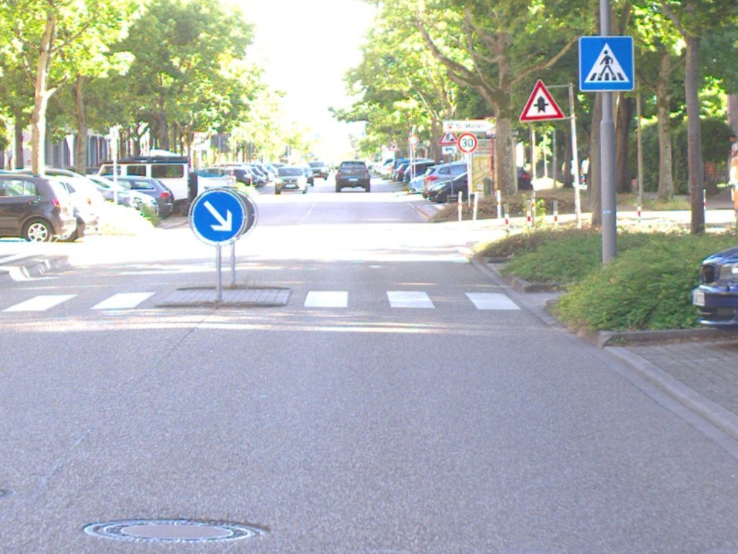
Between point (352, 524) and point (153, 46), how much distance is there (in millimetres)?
66556

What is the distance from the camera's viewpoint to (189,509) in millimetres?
11797

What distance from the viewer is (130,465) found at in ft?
44.3

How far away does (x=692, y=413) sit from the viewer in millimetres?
16926

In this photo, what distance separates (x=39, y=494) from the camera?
40.7ft

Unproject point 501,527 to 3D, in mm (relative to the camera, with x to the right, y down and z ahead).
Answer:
(564, 1056, 11285)

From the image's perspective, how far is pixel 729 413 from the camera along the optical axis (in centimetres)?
1644

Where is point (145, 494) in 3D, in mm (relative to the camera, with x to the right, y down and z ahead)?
(-1045, 1009, 12386)

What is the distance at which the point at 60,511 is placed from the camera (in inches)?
460

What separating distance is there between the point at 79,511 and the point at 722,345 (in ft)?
39.3

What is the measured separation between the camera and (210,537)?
11.0 metres

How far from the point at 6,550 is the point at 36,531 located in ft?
1.70

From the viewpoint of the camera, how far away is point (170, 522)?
11.5m

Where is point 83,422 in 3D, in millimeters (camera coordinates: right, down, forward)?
(-1692, 858, 15698)

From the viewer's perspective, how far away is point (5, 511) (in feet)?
38.2
